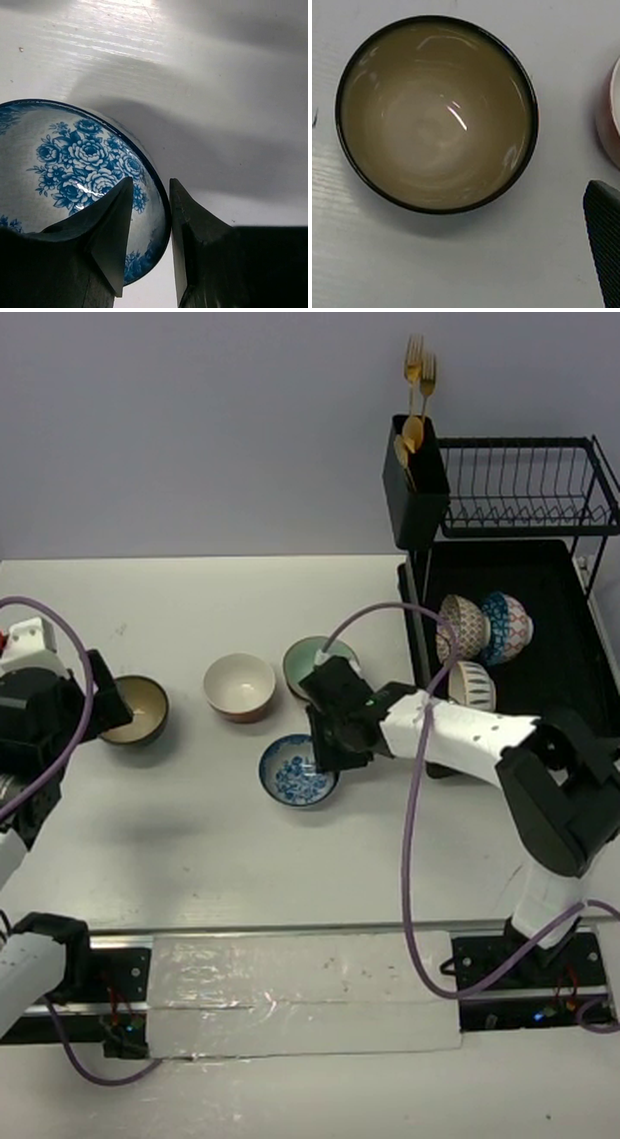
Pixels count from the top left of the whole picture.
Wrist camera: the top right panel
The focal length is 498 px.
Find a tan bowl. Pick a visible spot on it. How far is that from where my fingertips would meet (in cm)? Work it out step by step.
Where the fingertips would meet: pixel (440, 189), depth ≈ 14.9 cm
Tan bowl: pixel (436, 111), depth ≈ 34.8 cm
Ahead = object depth − fingertip depth = 34.8 − 14.9 = 19.9 cm
Right of the fingertips ≈ -1.0 cm
Down from the fingertips ≈ -3.1 cm
Total distance = √(ahead² + right² + down²) = √(19.9² + (-1.0)² + (-3.1)²) = 20.2 cm
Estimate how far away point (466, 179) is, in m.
0.33
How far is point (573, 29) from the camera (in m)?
0.41
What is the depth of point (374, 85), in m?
0.32
